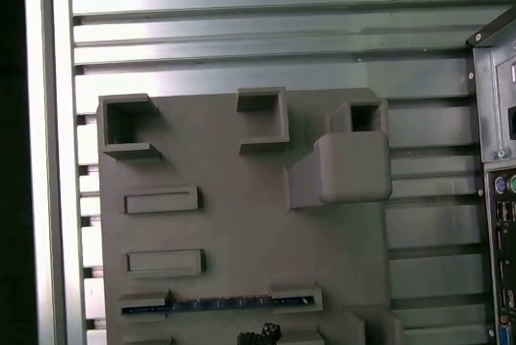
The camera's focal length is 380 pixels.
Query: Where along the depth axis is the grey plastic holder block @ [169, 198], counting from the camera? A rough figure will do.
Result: 11 in
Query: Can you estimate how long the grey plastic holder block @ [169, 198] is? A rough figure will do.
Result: 2 in
